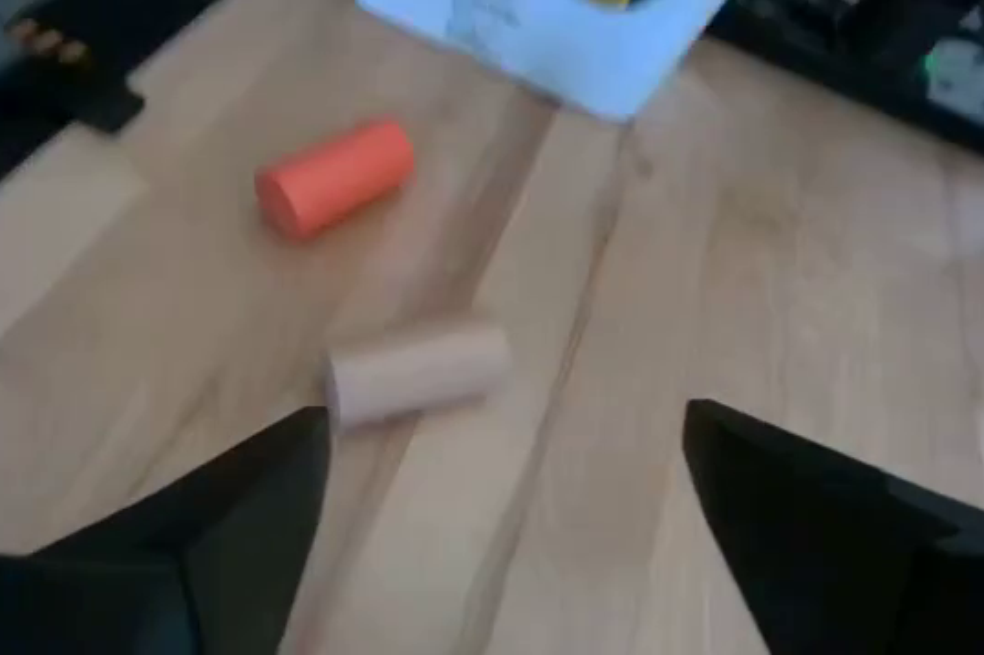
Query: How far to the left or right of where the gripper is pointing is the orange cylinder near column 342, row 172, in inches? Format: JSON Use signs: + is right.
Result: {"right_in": -2.0}
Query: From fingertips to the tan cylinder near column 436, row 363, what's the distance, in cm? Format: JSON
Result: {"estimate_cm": 8.8}
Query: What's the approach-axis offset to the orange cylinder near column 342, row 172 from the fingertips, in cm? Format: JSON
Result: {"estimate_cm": 14.0}
